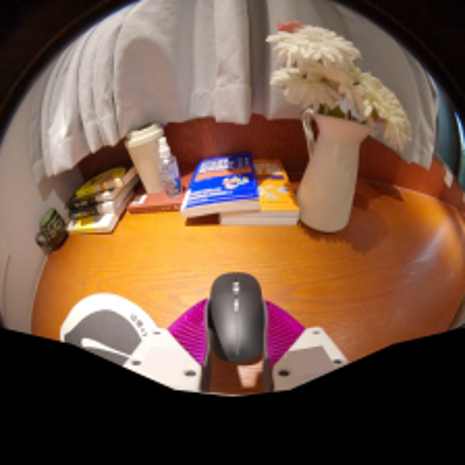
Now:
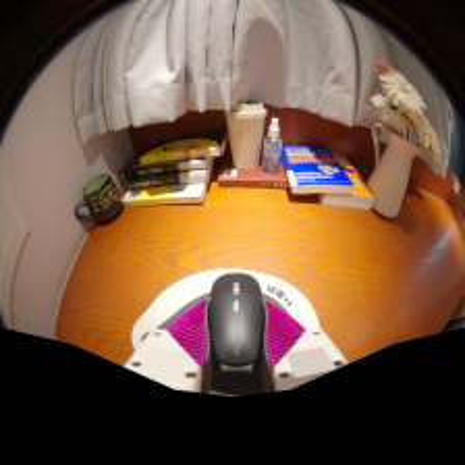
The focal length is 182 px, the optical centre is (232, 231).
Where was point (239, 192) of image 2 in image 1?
[145, 218]
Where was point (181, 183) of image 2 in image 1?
[100, 214]
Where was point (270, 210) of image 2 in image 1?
[162, 237]
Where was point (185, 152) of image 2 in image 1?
[100, 185]
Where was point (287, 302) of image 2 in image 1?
[144, 333]
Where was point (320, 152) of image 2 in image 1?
[239, 161]
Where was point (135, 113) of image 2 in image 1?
[53, 164]
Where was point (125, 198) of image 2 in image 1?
[69, 227]
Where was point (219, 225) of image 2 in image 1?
[116, 253]
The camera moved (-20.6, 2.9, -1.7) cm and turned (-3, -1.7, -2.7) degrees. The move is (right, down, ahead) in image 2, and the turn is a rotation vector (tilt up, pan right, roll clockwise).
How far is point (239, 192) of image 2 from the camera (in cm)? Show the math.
Match in image 1: (145, 218)
Lens distortion: too large to triangulate
Depth ≈ 41.0 cm
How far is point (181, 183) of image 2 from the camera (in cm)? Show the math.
Match in image 1: (100, 214)
Lens distortion: too large to triangulate
Depth ≈ 39.3 cm
